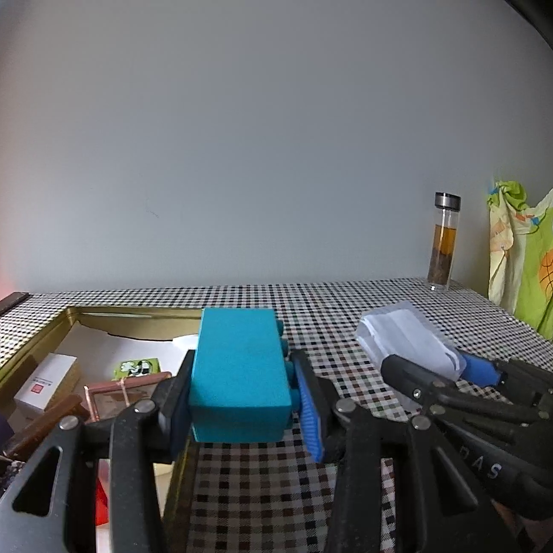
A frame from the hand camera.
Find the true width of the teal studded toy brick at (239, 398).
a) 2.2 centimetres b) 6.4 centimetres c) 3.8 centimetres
c
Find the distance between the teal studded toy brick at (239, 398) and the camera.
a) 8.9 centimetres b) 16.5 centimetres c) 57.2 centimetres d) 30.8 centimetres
a
